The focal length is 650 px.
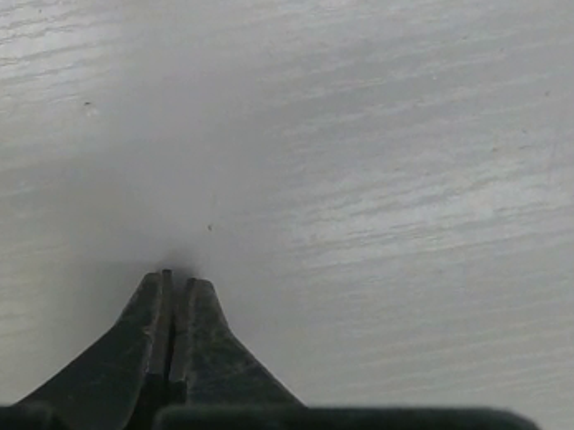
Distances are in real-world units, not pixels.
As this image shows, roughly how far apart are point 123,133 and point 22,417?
10.3 centimetres

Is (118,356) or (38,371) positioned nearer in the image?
(118,356)

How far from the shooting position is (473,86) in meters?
0.145

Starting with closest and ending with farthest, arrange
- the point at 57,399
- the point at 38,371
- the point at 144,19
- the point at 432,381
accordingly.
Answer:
the point at 57,399 < the point at 144,19 < the point at 38,371 < the point at 432,381

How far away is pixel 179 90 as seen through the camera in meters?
0.133

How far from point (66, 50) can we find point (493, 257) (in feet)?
0.354

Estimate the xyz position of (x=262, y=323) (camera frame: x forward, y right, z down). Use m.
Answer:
(0.154, -0.006, 0.026)

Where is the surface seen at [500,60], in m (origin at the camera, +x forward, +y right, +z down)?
(0.144, 0.045, -0.033)

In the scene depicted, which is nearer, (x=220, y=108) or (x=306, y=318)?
(x=220, y=108)

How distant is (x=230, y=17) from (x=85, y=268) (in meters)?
0.063

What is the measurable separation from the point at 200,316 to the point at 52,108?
0.181ft

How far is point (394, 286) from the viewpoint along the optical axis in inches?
6.22

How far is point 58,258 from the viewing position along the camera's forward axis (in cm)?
14.0

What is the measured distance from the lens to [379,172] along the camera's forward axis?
14.8cm

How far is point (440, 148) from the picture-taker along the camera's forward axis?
14.9cm

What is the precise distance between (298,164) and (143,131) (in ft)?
0.113

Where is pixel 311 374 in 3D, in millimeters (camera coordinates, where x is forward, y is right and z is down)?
(162, 6, 39)

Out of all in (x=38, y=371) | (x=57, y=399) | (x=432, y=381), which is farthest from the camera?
(x=432, y=381)

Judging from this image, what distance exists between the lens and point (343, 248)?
0.152m

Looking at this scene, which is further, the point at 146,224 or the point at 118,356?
the point at 146,224

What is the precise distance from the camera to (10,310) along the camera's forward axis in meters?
0.141

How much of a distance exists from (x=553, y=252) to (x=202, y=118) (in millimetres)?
90

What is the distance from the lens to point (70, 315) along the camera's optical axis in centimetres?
14.5
